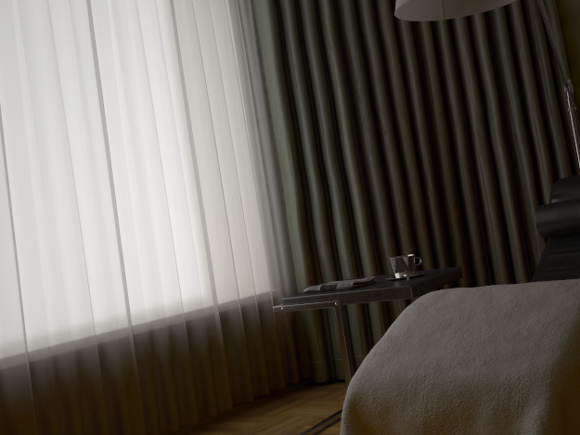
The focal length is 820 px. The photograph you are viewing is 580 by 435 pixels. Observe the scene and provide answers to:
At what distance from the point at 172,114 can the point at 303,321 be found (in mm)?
1205

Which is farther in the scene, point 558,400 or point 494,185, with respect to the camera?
point 494,185

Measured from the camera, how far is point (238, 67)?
12.8 ft

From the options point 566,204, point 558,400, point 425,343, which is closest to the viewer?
point 558,400

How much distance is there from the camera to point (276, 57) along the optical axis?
12.8 ft

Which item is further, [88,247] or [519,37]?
[519,37]

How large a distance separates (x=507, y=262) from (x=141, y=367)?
187 centimetres

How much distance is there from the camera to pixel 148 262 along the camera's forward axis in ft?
11.0

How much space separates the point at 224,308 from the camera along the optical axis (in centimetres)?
366

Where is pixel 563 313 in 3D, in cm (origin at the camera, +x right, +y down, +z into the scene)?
(68, 24, 205)

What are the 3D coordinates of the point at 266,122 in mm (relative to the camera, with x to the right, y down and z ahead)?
(-113, -464, 3995)

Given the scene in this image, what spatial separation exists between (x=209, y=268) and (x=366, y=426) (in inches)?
61.3

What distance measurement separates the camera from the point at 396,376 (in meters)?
2.12

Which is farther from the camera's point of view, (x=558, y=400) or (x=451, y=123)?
(x=451, y=123)

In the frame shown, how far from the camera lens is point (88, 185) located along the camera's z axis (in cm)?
317

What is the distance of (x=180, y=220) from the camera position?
3.50m

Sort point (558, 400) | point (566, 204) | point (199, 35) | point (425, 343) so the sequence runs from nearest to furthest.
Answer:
point (558, 400), point (425, 343), point (566, 204), point (199, 35)

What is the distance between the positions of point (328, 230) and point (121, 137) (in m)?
1.15

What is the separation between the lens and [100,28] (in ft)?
10.8

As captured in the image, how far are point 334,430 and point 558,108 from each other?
2.01m

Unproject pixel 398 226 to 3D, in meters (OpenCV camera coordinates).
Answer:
(0.52, 0.04, 3.96)

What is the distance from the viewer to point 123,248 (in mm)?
3285

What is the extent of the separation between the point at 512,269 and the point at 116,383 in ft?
6.68
